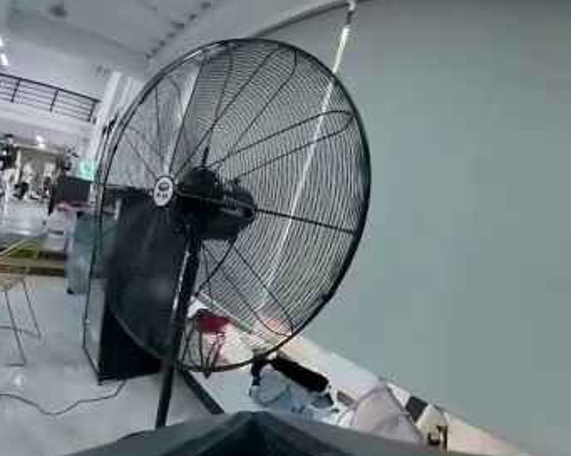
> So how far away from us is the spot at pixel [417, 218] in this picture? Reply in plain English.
The depth of the spot at pixel [417, 218] is 36.6 in.
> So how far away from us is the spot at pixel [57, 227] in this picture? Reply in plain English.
The depth of the spot at pixel [57, 227] is 91.5 in.
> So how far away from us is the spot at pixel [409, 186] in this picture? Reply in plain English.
The depth of the spot at pixel [409, 186] is 38.5 in.
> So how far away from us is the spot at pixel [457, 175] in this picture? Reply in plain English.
The depth of the spot at pixel [457, 175] is 34.7 in.
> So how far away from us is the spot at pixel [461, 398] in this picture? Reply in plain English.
The depth of the spot at pixel [461, 398] is 26.5 in.
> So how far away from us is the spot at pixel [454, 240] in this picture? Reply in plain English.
The depth of the spot at pixel [454, 240] is 33.0 in.
